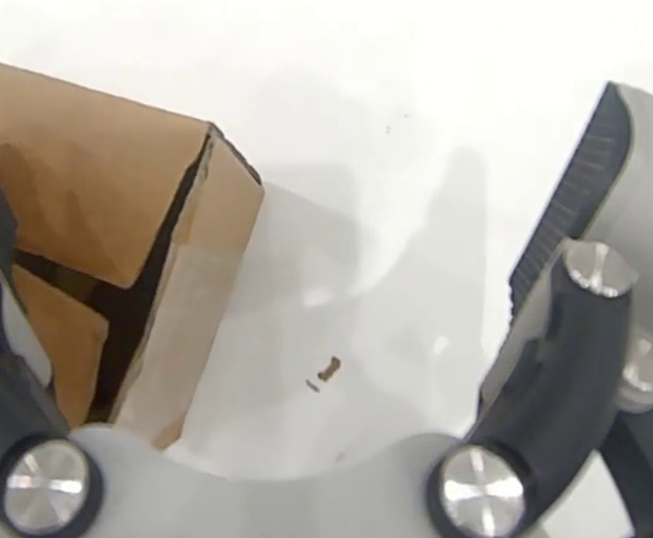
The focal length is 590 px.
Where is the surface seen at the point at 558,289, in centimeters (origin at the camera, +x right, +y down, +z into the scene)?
(3.1, 0.2, 8.7)

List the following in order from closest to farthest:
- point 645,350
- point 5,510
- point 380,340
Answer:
point 5,510 → point 645,350 → point 380,340

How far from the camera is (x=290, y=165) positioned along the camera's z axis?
0.636ft

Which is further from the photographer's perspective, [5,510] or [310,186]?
[310,186]

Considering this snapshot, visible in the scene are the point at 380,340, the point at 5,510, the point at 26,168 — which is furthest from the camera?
the point at 380,340

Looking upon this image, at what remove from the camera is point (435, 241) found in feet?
0.633

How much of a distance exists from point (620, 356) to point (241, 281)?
125 mm

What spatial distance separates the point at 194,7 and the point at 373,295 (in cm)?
11.5

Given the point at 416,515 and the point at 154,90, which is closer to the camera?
the point at 416,515

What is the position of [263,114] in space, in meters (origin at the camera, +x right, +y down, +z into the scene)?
(-0.018, -0.050, 0.195)

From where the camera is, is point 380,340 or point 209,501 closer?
point 209,501

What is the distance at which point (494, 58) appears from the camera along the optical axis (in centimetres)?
19.6

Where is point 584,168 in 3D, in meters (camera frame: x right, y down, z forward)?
(0.042, -0.016, 0.099)

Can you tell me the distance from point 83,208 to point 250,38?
0.340 feet

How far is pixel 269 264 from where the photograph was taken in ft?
0.632

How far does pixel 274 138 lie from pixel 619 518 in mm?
141

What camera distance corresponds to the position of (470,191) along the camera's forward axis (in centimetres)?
19.4

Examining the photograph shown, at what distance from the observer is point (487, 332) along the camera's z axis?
0.192 m

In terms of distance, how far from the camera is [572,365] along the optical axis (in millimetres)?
81

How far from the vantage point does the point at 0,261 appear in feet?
0.313

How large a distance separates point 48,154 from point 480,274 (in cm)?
13.0

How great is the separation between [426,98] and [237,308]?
3.57 inches

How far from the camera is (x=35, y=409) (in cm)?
7.5
